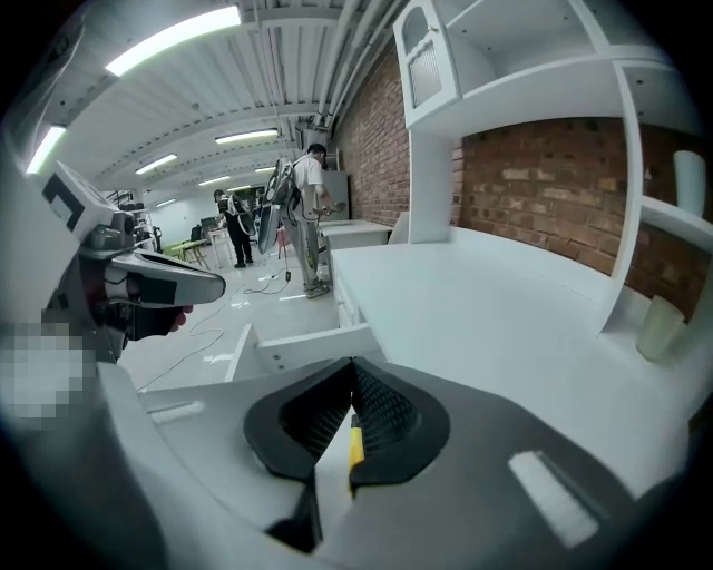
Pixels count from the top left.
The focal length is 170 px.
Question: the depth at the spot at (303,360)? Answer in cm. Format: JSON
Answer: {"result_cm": 31.8}

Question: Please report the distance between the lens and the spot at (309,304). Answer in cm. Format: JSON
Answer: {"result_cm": 176.3}

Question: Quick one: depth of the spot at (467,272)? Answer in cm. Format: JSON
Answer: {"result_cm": 42.7}

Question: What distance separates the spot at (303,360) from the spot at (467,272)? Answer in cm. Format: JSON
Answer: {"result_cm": 47.3}

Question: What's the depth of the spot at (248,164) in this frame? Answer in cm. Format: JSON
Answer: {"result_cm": 384.9}

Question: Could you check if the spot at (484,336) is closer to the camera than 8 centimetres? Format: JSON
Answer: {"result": false}

